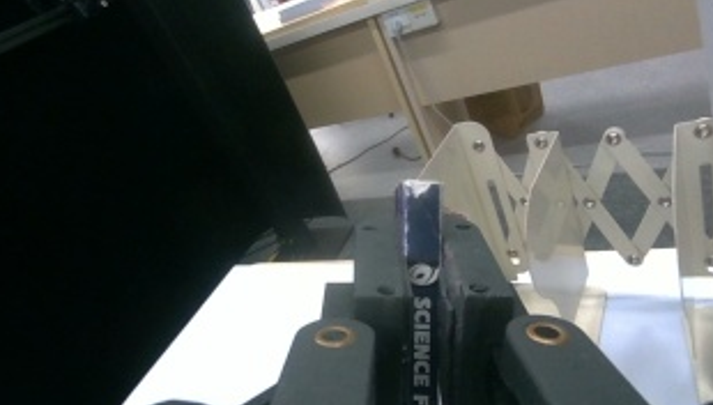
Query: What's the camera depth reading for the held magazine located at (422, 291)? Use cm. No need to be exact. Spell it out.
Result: nine centimetres
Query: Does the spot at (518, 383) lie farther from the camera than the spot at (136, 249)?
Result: no
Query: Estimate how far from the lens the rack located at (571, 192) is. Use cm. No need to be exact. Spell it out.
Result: thirty-seven centimetres
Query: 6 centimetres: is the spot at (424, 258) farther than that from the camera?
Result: yes
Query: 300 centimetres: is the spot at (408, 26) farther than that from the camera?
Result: no
